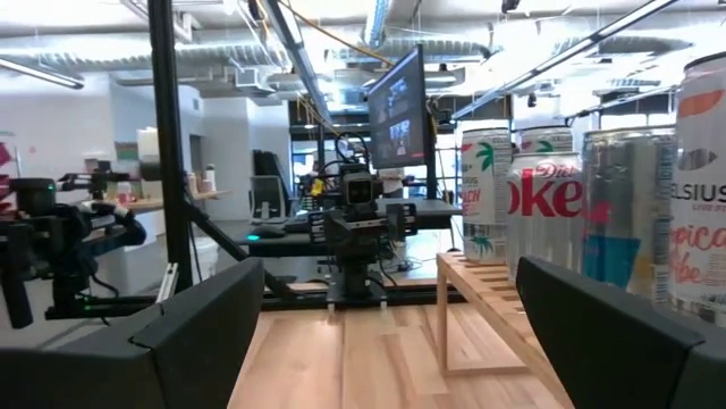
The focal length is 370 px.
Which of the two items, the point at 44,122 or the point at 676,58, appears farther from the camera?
the point at 676,58

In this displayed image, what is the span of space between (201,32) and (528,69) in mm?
4191

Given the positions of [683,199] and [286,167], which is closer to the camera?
[683,199]

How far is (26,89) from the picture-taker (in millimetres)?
4284

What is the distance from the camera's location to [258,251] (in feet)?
3.995

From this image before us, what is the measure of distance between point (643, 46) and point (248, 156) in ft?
17.449

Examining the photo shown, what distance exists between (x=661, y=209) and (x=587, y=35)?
5.104 m

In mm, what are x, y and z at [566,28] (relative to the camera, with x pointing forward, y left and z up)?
(4220, -2391, 2063)

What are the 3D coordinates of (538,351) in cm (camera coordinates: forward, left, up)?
(22.9, -11.2, -9.0)

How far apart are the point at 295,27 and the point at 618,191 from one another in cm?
385.9

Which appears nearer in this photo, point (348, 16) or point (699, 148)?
point (699, 148)

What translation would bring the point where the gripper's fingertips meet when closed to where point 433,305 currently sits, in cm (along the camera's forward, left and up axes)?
(65.3, -14.2, -18.3)

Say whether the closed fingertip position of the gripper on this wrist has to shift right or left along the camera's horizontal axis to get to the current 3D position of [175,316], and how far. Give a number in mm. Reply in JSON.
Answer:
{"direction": "left", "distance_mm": 45}

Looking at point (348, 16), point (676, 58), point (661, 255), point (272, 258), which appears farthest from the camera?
point (676, 58)

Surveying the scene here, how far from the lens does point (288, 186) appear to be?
531.7 cm

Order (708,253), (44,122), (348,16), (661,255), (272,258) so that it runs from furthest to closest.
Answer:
(44,122)
(348,16)
(272,258)
(661,255)
(708,253)

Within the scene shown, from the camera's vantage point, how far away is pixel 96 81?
4583mm

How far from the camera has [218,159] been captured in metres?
5.400

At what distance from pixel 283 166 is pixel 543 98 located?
387.1 cm

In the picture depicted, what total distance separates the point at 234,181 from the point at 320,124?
1.519 meters

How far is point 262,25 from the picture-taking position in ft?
13.555

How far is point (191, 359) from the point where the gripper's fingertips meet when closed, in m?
0.059

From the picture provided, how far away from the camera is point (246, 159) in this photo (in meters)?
5.387

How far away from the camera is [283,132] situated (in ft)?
17.866

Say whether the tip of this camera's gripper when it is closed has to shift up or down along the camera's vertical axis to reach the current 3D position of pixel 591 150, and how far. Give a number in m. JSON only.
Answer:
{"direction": "up", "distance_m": 0.057}

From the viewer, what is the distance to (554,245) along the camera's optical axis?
1.015 feet

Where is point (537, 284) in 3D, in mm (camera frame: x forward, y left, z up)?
(99, -48, -21)
